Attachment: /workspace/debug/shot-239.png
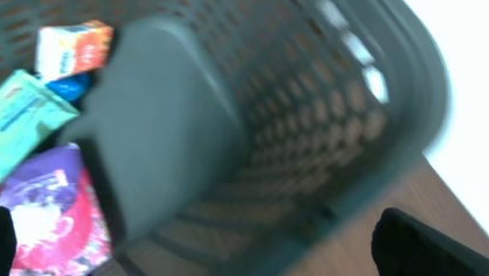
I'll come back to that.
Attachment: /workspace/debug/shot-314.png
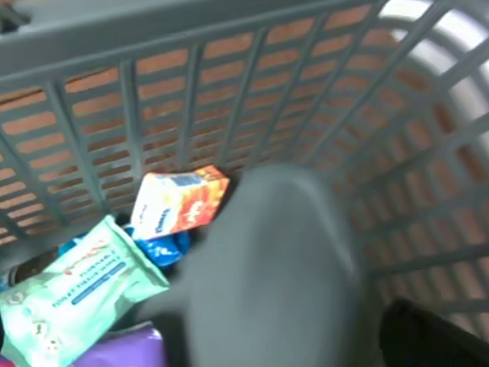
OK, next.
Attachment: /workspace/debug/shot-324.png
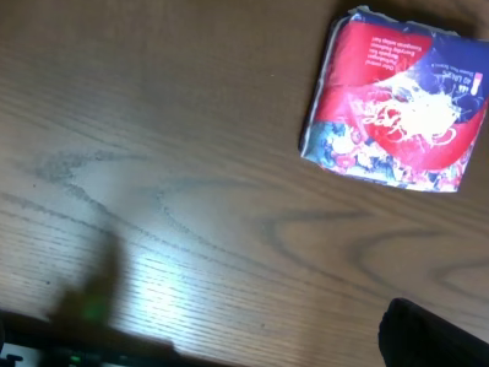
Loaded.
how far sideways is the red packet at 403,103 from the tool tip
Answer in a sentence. Relative to the jaws, the side-to-side position of the red packet at 403,103 is 16.6 cm to the right.
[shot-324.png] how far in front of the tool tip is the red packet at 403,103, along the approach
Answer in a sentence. Along where the gripper points, the separation between its tips and the red packet at 403,103 is 22.9 cm.
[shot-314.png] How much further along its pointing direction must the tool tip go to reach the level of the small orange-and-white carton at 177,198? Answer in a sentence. The axial distance from the jaws to the small orange-and-white carton at 177,198 is 20.5 cm.
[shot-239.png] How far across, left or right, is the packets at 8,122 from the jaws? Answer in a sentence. To be in line with the packets at 8,122, the fingertips should slide 17.3 cm to the left.
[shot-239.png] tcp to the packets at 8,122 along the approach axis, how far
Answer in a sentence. The approach depth from the fingertips to the packets at 8,122 is about 23.6 cm.
